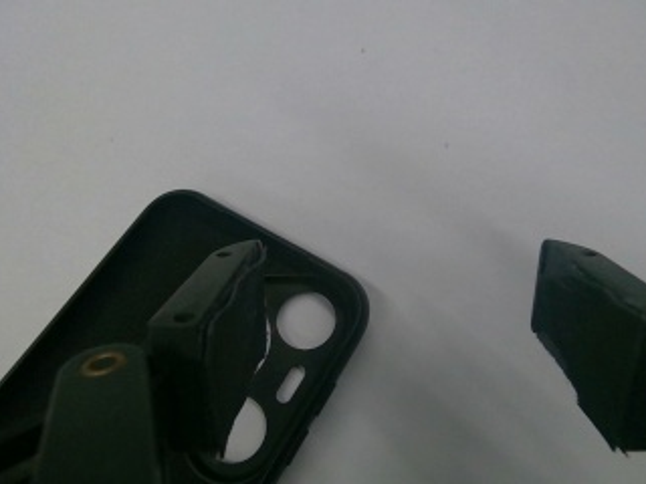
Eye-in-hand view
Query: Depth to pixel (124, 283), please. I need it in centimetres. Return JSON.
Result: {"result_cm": 14.3}
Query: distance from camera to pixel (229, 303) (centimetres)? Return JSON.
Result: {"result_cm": 7.6}
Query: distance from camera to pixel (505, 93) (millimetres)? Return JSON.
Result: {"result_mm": 158}
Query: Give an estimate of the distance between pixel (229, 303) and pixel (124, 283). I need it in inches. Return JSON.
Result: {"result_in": 3.2}
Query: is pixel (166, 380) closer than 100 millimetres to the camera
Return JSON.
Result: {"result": true}
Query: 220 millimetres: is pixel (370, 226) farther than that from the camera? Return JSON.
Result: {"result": false}
